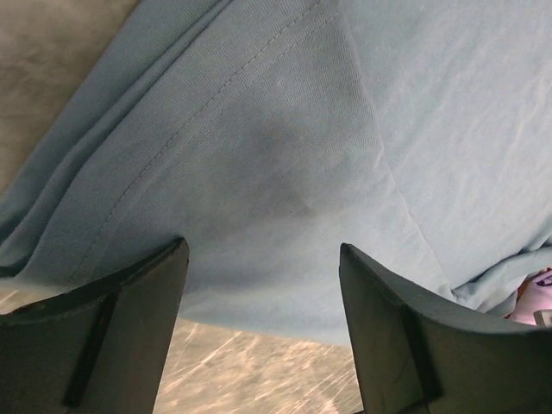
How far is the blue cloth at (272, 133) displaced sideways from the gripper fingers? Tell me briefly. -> From here, 0.5 centimetres right.
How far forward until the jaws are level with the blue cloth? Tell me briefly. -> Roughly 3.6 centimetres ahead of the tips.
